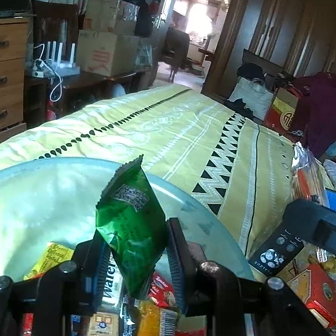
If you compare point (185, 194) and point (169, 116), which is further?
point (169, 116)

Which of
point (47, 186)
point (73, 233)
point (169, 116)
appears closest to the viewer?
point (47, 186)

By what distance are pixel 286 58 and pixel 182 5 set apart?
3491 millimetres

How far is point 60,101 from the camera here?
112.0 cm

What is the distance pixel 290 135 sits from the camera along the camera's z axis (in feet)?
5.117

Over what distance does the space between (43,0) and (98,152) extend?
1.345m

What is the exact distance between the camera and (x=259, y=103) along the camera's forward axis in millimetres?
1695

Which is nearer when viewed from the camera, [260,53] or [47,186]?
[47,186]

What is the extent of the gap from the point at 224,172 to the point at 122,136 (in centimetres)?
31.5

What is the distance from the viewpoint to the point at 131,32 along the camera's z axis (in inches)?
60.21

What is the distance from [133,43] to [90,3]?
486mm

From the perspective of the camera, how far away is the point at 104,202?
8.3 cm

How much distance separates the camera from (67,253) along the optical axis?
257mm

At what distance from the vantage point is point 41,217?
29.2cm

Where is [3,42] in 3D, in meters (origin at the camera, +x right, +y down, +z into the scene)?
(-0.680, -0.557, 0.637)

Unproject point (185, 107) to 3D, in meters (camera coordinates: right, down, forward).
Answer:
(0.080, -0.271, 0.973)

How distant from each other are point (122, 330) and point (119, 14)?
167.9 centimetres

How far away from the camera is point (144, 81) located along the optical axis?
218.1cm

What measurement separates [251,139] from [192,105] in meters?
0.318

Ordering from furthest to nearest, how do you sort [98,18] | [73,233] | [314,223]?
[98,18] → [73,233] → [314,223]

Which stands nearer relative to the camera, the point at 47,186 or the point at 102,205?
the point at 102,205

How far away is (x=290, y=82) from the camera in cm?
151.1

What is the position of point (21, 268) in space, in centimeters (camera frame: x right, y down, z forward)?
(-19.0, 13.5, 22.3)
